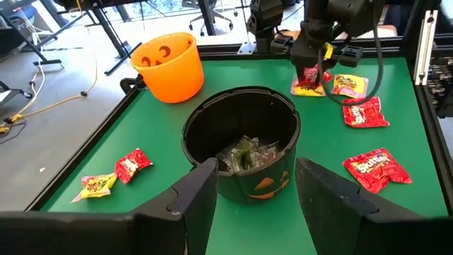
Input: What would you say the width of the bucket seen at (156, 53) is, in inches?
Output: 5.9 inches
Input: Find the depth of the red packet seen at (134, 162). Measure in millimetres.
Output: 499 millimetres
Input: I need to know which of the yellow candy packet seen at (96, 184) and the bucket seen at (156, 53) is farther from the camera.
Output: the bucket
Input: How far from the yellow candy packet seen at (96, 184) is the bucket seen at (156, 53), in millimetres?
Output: 384 millimetres
